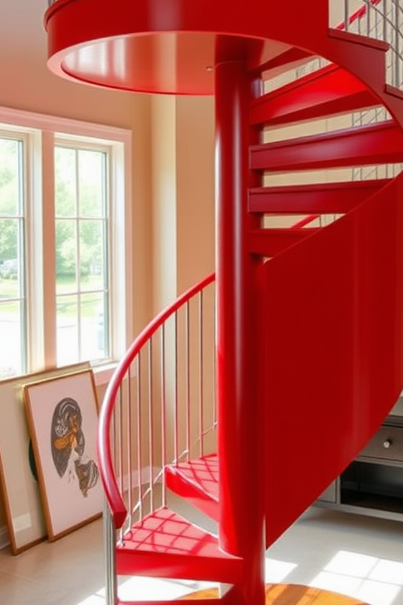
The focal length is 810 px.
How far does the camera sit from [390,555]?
14.1 ft

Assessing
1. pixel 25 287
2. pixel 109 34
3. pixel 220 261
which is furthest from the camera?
pixel 25 287

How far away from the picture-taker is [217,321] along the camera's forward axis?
304 cm

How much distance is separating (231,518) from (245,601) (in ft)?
1.02

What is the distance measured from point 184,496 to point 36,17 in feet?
9.04

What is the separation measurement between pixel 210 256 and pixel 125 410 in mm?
1161

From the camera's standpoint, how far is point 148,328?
360cm

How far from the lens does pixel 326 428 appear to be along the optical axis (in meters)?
2.73

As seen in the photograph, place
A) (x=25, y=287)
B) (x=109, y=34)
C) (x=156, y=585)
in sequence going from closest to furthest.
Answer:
(x=109, y=34)
(x=156, y=585)
(x=25, y=287)

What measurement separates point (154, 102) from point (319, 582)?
3208 mm

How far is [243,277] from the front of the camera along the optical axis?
9.94 feet

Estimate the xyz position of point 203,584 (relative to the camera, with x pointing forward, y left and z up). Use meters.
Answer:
(4.01, -0.02, -1.38)

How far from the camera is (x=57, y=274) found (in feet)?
16.1

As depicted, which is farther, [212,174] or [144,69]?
[212,174]

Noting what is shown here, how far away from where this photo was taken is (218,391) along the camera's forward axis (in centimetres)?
313

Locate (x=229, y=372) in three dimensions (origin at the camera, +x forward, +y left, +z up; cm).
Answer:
(306, -11, -26)

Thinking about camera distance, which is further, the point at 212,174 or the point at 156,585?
the point at 212,174

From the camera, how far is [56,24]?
8.87 feet

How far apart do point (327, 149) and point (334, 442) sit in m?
1.05

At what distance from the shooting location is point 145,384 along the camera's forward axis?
5.47 m

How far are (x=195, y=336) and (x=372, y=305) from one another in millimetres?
2687

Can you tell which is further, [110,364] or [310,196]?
[110,364]

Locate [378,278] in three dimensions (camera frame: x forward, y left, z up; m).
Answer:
(2.73, -0.61, 0.08)
